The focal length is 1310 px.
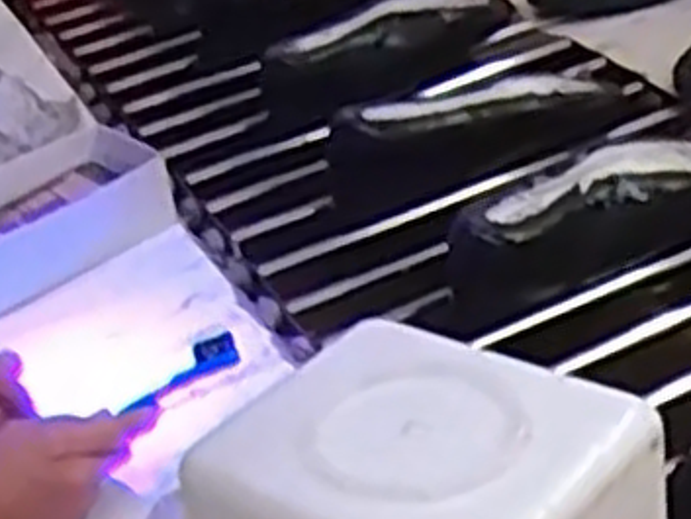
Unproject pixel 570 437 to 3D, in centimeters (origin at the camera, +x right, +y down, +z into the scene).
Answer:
(8.3, 6.6, 48.7)

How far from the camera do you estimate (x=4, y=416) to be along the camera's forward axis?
0.741 m

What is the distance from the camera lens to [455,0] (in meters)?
1.247

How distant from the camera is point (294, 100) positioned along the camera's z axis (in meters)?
1.183

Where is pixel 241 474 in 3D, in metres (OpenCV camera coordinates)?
(-0.040, 0.082, 0.494)

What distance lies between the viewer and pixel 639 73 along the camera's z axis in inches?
47.36

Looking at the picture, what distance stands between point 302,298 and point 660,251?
258 millimetres

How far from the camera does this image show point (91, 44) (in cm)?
139.6

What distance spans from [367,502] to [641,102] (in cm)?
73.6

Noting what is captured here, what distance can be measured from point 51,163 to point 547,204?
0.394 m

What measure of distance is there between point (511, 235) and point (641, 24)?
485 mm

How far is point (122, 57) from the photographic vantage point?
54.90 inches

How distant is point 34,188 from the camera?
1.035 m

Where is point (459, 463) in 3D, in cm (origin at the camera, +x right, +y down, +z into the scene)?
(4.1, 7.5, 48.2)

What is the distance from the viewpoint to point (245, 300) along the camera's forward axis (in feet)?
2.985

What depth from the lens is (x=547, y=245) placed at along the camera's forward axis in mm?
896

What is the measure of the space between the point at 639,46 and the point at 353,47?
270 mm
